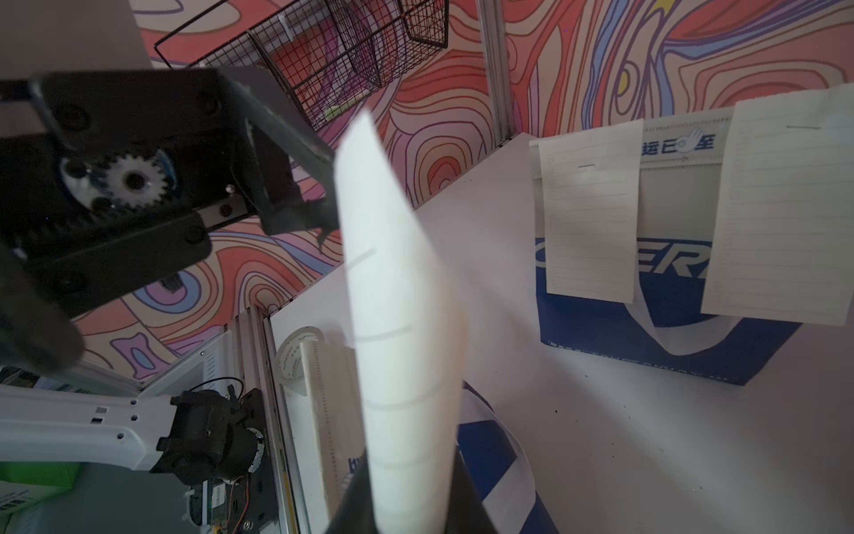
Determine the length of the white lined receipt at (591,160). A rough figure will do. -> I'd say 14 cm.
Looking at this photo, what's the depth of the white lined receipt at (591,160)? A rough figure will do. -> 25 cm.
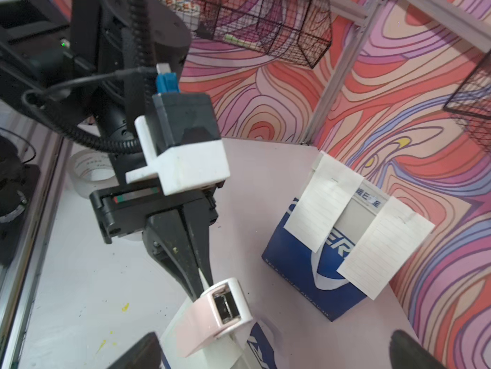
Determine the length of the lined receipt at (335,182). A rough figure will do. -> I'd say 14 cm.
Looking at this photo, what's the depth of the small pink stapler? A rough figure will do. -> 14 cm.
